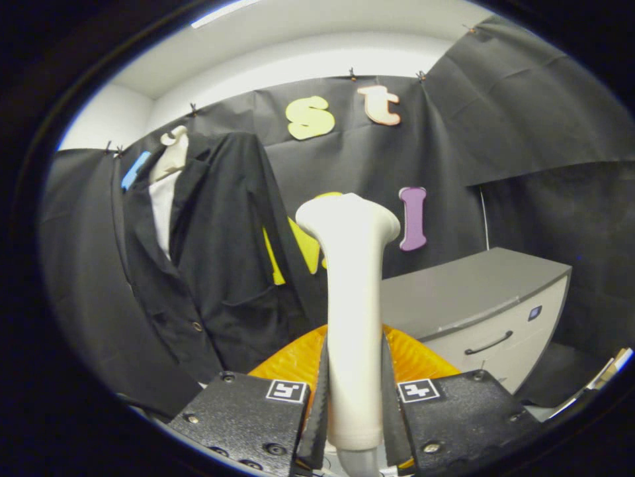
[request] Need the farther of the spot at pixel (233, 215) and the spot at pixel (467, 183) from the camera. Tell me briefly.
[reply] Looks like the spot at pixel (467, 183).
[request] Give me the range from the camera to the spot at pixel (343, 379). Give it in inches. Tell me briefly.
[reply] Somewhere near 3.5in.
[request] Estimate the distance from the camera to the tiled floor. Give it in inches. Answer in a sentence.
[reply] I'd need a view that shows the tiled floor, and this one doesn't.
[request] Which one is farther, camera-wise: the spot at pixel (296, 182) or the grey cabinet at (483, 311)? Tell me briefly.
[reply] Probably the spot at pixel (296, 182).
[request] Find the white garment steamer. Give the pixel, then the depth in inches.
[reply] (352, 311), 4.8in
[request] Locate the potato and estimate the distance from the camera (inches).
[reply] There isn't a potato in this view.
[request] The black jacket at (220, 265) to the spot at pixel (534, 299), how far? Give it in inches. Tell me briefly.
[reply] It's about 24.3in.
